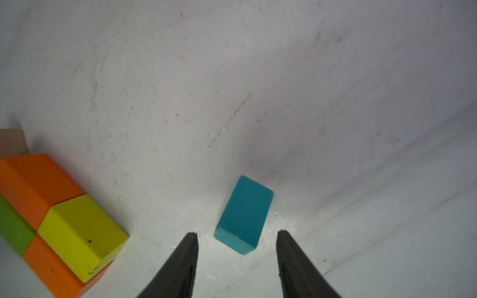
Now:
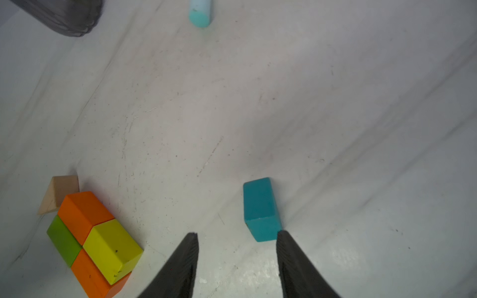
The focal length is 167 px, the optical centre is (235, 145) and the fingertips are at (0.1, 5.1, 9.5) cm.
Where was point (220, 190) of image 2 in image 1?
[242, 168]
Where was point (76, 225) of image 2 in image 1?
[24, 202]
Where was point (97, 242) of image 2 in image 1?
[59, 229]
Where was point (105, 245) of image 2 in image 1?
[72, 234]
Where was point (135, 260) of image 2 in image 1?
[117, 249]
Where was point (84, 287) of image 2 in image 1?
[45, 283]
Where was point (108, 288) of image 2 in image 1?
[80, 286]
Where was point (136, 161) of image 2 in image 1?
[113, 116]
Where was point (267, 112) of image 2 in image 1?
[325, 61]
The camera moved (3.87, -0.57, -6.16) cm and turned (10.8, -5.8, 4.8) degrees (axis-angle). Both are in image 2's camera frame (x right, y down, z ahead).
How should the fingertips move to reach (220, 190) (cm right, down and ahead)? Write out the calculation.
In image 1: (242, 168)
Lens distortion: small
Corrected for the turn = (242, 168) rotated by (-10.8, 5.8, -4.8) degrees = (263, 200)
Shift in x = 263 − 220 = 43 px
Pixels from centre = 263 − 235 = 28 px
Depth = (focal length × move right − pixels from centre × move ahead) ÷ shift = (167 × 3.87 − 28 × (-6.16)) ÷ 43 = (646.29 − (-172.48)) ÷ 43 = 818.77 ÷ 43 = 19.0 cm
Right of the camera ≈ -1.7 cm
Down from the camera ≈ 4.7 cm
Offset = (right, down, depth) − fingertips = (-1.7, 4.7, 19.0) − (0.1, 5.1, 9.5) = (-1.8, -0.4, 9.5) cm
Between the fingers? no
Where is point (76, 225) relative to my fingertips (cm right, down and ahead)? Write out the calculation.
In image 1: (24, 202)
Lens distortion: small
Corrected for the turn = (24, 202) rotated by (-10.8, 5.8, -4.8) degrees = (53, 248)
Shift in x = 53 − 76 = -23 px
Pixels from centre = 53 − 235 = -182 px
Depth = (focal length × move right − pixels from centre × move ahead) ÷ shift = (167 × 3.87 − (-182) × (-6.16)) ÷ (-23) = (646.29 − 1121.12) ÷ (-23) = -474.83 ÷ (-23) = 20.6 cm
Right of the camera ≈ -19.7 cm
Down from the camera ≈ 9.2 cm
Offset = (right, down, depth) − fingertips = (-19.7, 9.2, 20.6) − (0.1, 5.1, 9.5) = (-19.8, 4.1, 11.1) cm
Between the fingers? no
